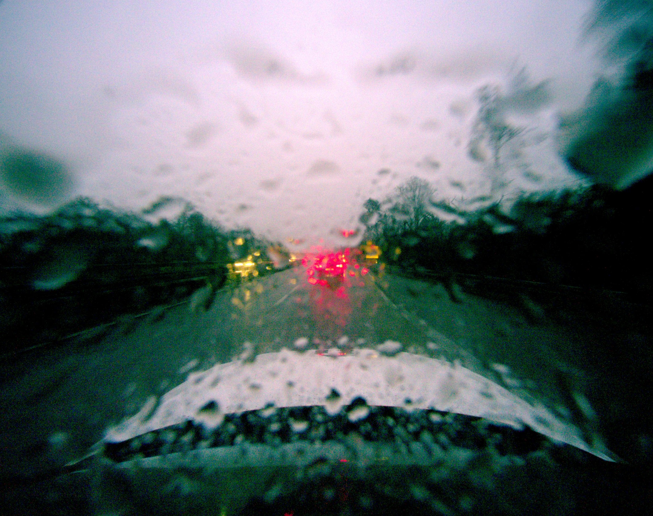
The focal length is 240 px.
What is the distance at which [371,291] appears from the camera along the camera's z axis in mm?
44901

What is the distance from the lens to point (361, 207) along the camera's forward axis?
44.6 m

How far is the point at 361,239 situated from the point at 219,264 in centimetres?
3149

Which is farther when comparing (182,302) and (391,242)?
(391,242)

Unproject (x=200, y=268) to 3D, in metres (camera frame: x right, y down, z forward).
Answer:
(-7.75, 0.70, 14.54)

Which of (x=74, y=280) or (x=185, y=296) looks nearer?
(x=74, y=280)

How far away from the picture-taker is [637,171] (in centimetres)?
991

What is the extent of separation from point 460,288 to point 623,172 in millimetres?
7769

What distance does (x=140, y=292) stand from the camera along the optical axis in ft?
28.7

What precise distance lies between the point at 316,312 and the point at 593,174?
1354cm

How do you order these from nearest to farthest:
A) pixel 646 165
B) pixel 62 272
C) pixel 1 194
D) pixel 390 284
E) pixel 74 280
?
1. pixel 62 272
2. pixel 74 280
3. pixel 646 165
4. pixel 1 194
5. pixel 390 284

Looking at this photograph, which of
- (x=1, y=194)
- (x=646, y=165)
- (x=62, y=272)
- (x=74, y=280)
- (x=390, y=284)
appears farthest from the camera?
(x=390, y=284)

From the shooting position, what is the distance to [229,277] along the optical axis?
15302 millimetres

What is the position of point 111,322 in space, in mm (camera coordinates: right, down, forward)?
(-5362, 1583, 5966)

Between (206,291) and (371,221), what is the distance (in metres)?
36.3

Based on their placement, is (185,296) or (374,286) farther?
(374,286)

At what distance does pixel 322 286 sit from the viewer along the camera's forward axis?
14140mm

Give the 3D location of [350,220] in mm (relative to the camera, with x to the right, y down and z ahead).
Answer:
(3546, -6603, 45137)

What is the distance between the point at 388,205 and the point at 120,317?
42.0 meters

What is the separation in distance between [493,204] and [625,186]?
674 inches

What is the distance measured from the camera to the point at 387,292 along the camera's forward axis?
44.3 metres

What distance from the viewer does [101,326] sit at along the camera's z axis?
18.6 feet

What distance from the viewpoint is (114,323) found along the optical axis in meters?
5.96
